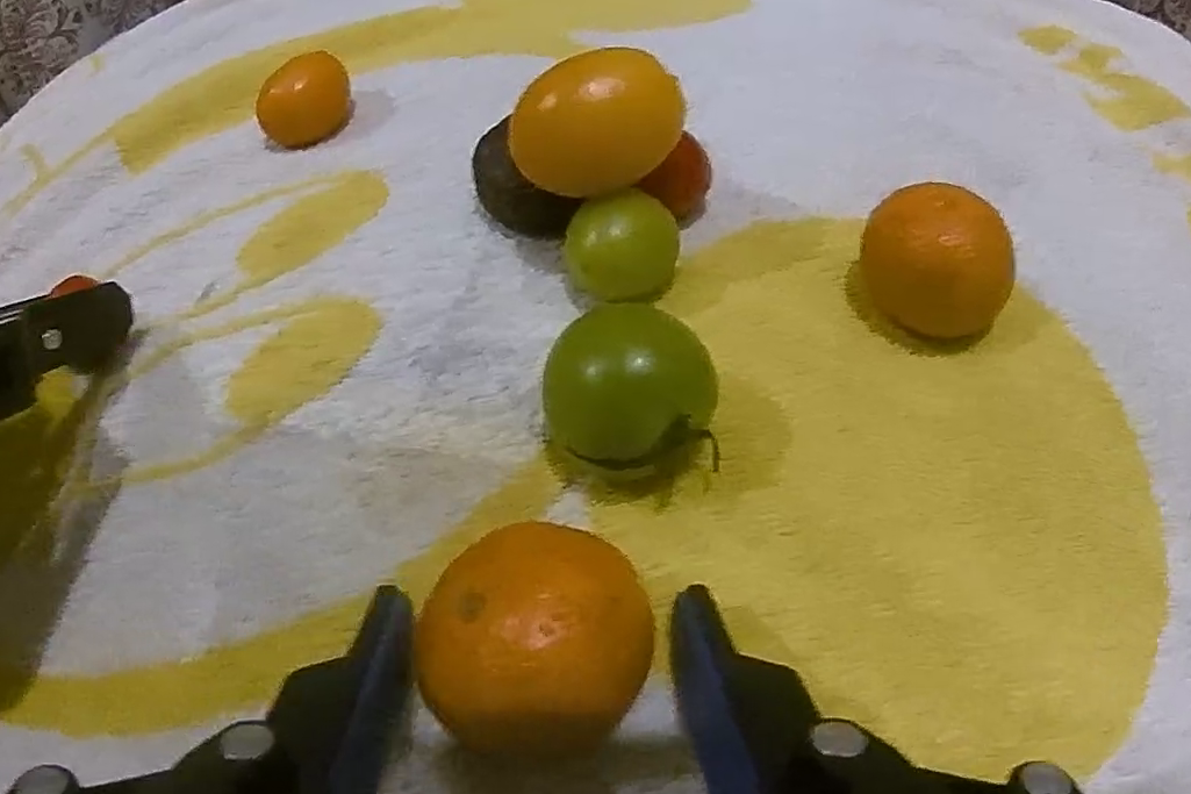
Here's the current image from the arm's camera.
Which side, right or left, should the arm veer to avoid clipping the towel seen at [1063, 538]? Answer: left
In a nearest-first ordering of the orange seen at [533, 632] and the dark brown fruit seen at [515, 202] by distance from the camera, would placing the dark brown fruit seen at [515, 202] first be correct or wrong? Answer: wrong
